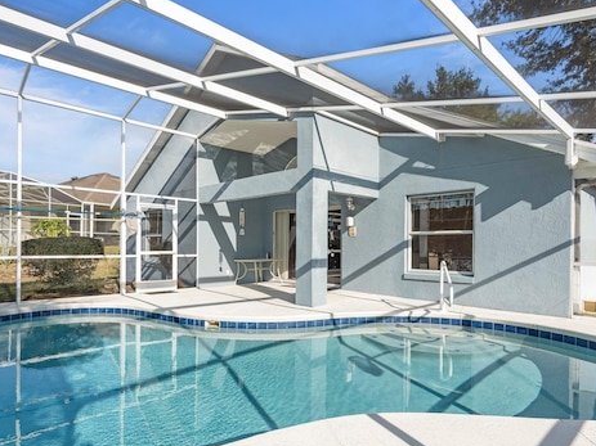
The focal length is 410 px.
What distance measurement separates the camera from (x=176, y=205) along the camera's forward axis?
12646 millimetres

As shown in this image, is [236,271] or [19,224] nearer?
[19,224]

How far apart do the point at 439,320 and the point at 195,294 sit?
21.0 ft

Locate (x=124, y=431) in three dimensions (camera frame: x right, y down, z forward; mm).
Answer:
(-1752, 2098, 4049)

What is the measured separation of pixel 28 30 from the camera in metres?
5.62

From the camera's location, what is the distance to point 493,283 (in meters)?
9.18

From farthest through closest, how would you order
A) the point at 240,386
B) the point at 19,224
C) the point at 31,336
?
1. the point at 19,224
2. the point at 31,336
3. the point at 240,386

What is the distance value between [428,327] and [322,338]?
2.30m

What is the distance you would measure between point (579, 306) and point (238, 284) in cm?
921

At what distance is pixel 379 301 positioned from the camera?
10113 millimetres

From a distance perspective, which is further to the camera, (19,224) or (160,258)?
(160,258)

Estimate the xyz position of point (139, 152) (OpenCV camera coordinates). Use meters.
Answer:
(-5.35, -2.38, 13.74)

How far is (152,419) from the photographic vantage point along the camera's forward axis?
14.3 ft

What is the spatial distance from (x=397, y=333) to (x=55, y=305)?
764 centimetres

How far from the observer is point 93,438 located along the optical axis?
387 centimetres

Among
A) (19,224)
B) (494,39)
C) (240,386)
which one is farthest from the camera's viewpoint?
(19,224)

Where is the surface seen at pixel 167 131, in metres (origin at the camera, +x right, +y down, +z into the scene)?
(-3.92, -2.74, 12.28)

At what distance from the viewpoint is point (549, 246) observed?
8.40 meters

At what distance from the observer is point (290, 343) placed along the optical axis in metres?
7.41

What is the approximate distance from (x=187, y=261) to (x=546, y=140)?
10044 millimetres

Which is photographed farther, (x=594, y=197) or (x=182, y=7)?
(x=594, y=197)

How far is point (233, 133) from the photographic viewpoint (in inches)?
476

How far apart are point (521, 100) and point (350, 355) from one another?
4667 millimetres
